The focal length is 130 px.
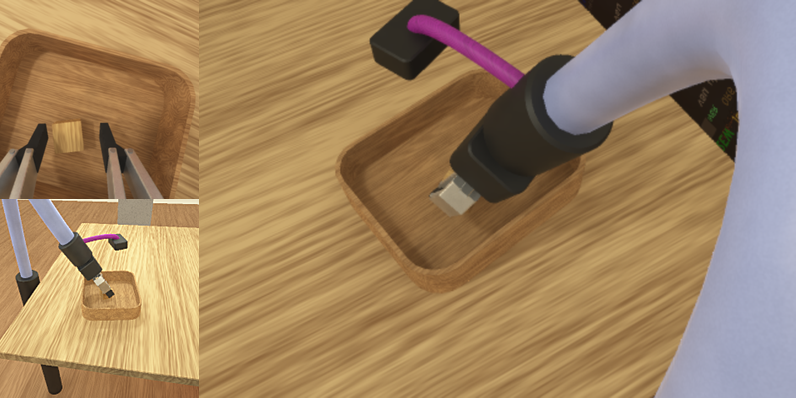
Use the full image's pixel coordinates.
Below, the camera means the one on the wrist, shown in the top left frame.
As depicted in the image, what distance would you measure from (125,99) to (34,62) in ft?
0.47

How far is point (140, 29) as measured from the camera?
21.2 centimetres

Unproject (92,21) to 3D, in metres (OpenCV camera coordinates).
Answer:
(-0.012, -0.118, 0.200)

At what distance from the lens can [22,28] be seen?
181 mm

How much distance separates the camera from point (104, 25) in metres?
0.20

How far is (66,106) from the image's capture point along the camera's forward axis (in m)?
0.18

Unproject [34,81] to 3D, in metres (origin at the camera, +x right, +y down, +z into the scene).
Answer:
(-0.094, -0.026, 0.178)

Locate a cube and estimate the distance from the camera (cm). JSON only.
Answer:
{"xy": [67, 136], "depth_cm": 14.9}

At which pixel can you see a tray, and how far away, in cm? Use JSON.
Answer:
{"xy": [89, 94], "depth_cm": 19.0}

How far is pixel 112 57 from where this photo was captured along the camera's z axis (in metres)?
0.16

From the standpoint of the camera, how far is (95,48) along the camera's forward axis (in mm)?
149

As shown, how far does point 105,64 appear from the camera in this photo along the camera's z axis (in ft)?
0.62

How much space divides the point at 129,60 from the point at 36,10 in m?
0.16

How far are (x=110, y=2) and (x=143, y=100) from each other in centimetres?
15.6

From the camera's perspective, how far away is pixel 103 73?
196 millimetres

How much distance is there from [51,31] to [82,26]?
0.154ft
